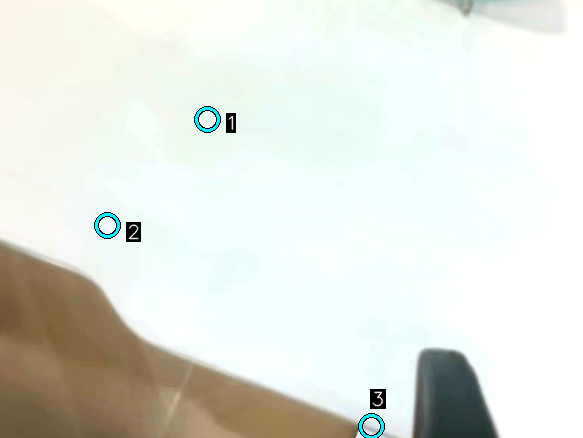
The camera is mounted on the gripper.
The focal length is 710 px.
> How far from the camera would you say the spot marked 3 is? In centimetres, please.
41.2
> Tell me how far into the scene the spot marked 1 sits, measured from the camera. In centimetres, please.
46.2
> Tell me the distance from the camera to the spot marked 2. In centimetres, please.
43.7
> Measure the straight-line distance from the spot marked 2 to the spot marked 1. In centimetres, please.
9.3
